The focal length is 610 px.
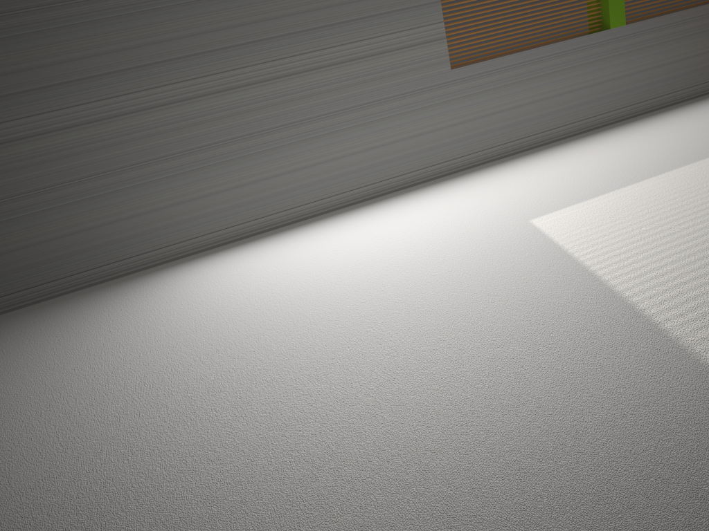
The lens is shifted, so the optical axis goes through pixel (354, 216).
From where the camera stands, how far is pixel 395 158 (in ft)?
12.7

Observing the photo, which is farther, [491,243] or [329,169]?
[329,169]

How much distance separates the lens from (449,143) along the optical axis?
13.1 feet

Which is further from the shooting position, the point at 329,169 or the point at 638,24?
the point at 638,24

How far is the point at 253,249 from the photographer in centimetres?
344

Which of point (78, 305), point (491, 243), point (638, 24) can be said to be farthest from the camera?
point (638, 24)

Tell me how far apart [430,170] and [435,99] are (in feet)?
1.48

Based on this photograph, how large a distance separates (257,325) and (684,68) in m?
3.82

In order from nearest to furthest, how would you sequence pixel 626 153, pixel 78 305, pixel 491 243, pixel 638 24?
pixel 491 243, pixel 78 305, pixel 626 153, pixel 638 24

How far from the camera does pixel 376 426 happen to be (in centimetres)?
177

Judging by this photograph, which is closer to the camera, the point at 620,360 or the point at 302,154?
the point at 620,360

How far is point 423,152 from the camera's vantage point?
155 inches

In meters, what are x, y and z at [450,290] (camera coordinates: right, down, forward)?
(0.39, 0.30, 2.48)

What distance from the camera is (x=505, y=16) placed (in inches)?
158

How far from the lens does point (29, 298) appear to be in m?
3.29

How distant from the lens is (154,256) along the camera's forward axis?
3479mm

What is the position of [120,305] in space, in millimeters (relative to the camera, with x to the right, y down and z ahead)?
(-1165, 445, 3041)

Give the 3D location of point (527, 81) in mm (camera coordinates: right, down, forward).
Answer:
(1160, -902, 4092)

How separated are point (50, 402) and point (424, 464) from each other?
58.5 inches

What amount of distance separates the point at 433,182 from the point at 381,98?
0.64m

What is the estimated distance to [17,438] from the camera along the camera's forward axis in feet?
6.86

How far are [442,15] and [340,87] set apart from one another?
79 cm

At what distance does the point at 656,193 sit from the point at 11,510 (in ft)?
9.62
